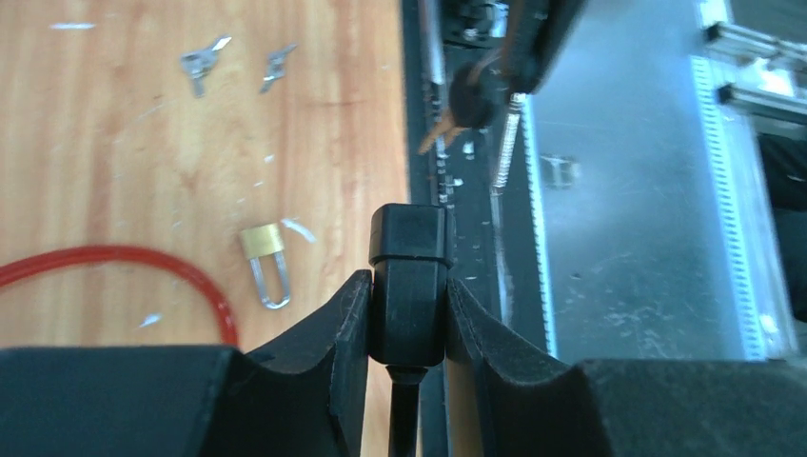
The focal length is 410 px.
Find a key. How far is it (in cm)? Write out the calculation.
Position in the image: (197, 61)
Edges: (185, 53), (212, 66)
Size in the image = sqrt((212 - 185)^2 + (66 - 53)^2) = 30 px
Actual size ≈ 2.6 cm
Distance from the camera = focal length * actual size / size in the image = 410 * 2.6 / 30 = 35.5 cm
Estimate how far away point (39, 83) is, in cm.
32.3
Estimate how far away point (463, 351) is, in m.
0.089
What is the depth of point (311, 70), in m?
0.411
